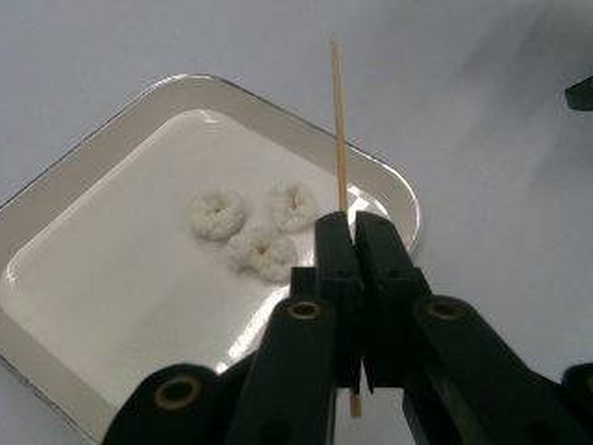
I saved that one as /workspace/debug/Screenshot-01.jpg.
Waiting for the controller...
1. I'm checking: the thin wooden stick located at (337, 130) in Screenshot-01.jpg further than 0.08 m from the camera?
yep
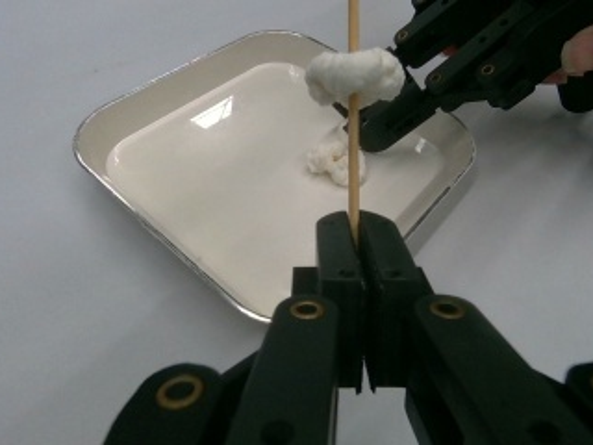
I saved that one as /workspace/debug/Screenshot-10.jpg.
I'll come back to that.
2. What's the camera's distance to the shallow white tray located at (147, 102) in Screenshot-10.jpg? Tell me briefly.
Approximately 0.210 m.
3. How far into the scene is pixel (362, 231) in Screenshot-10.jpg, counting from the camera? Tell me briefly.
It's roughly 0.096 m from the lens.
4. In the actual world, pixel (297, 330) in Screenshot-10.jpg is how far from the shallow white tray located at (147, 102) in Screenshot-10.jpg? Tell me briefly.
Close to 0.182 m.
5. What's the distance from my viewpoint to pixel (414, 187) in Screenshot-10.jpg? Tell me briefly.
Depth: 0.198 m.
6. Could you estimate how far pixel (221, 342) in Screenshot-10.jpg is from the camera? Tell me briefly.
Roughly 0.150 m from the viewpoint.
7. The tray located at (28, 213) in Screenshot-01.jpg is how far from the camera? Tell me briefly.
Estimated at 0.178 m.
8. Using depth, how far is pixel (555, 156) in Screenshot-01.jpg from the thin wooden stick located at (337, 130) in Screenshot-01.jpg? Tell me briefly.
Close to 0.119 m.
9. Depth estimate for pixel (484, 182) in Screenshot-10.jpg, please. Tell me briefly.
It's 0.206 m away.
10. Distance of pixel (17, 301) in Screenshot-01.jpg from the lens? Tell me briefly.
It's 0.168 m away.
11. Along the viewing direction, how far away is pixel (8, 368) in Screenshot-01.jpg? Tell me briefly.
0.139 m, roughly.
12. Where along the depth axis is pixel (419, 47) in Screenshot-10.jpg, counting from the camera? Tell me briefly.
I'd say 0.204 m.
